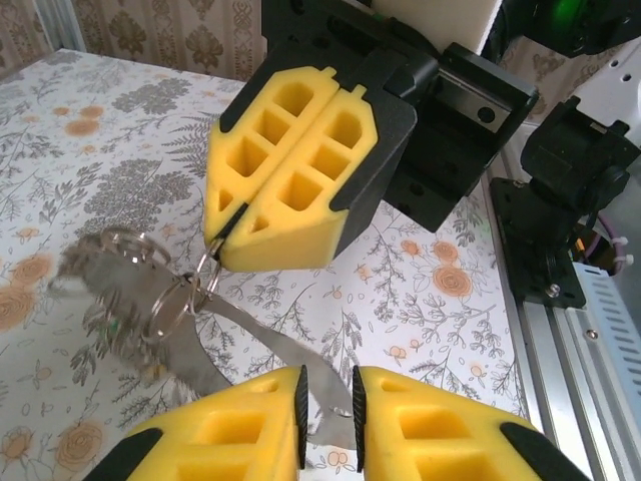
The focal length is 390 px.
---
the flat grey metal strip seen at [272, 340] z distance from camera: 32.2 cm
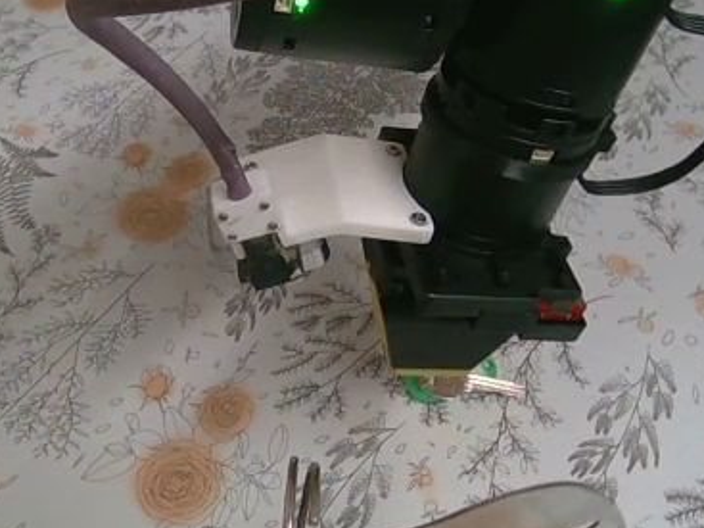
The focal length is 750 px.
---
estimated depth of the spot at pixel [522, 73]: 22.8 cm
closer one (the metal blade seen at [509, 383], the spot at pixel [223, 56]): the metal blade seen at [509, 383]
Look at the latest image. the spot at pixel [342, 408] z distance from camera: 36.1 cm
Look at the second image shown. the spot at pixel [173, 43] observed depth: 55.6 cm
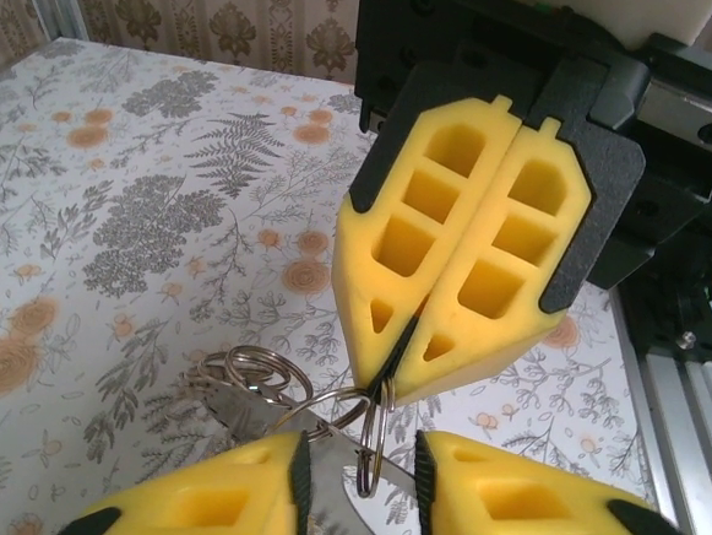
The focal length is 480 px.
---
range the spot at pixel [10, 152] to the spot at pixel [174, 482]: 54.1 cm
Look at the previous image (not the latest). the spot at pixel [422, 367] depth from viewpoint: 31.5 cm
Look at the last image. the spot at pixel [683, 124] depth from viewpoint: 11.4 cm
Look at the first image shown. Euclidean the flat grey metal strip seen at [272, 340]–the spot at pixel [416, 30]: 25.4 cm
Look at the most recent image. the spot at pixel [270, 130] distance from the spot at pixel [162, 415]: 34.8 cm
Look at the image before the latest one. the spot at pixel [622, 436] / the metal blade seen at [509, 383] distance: 5.7 cm
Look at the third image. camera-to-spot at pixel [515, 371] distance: 34.7 cm
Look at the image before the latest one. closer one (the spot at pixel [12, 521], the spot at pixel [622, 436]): the spot at pixel [12, 521]
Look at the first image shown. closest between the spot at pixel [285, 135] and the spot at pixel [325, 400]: the spot at pixel [285, 135]
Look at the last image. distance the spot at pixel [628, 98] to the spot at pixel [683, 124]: 2.5 cm
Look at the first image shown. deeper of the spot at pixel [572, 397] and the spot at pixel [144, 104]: the spot at pixel [144, 104]
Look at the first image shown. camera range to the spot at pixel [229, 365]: 30.6 cm
